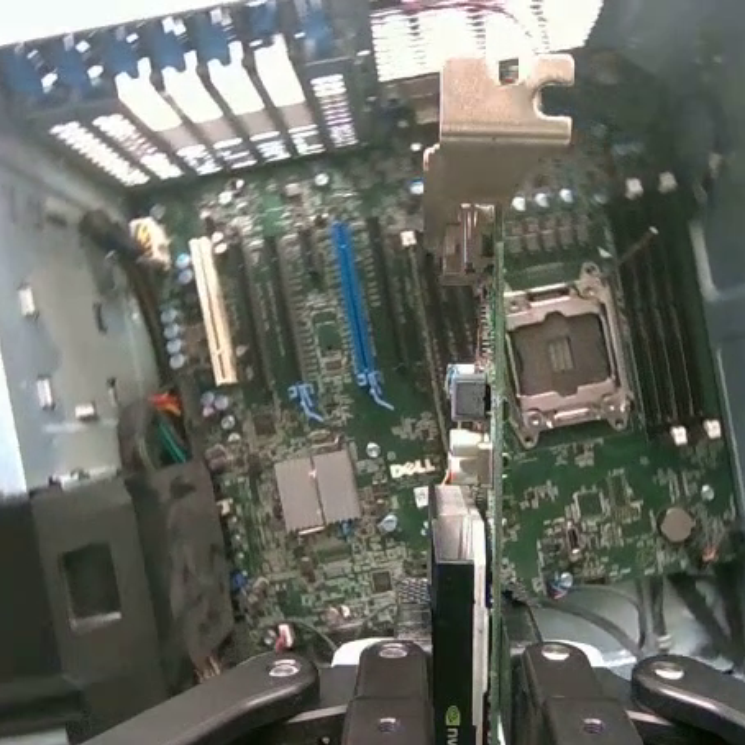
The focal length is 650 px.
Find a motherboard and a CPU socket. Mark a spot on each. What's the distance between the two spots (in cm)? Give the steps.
Motherboard: at (322, 348), depth ≈ 38.7 cm
CPU socket: at (562, 327), depth ≈ 38.7 cm
Difference across the image ≈ 14.4 cm
Depth difference = 38.7 - 38.7 = 0.0 cm
Total distance = √(difference across the image² + depth difference²) = √(14.4² + 0.0²) = 14.4 cm
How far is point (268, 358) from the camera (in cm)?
38.4
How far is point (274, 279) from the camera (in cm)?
38.5
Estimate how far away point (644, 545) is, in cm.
39.3
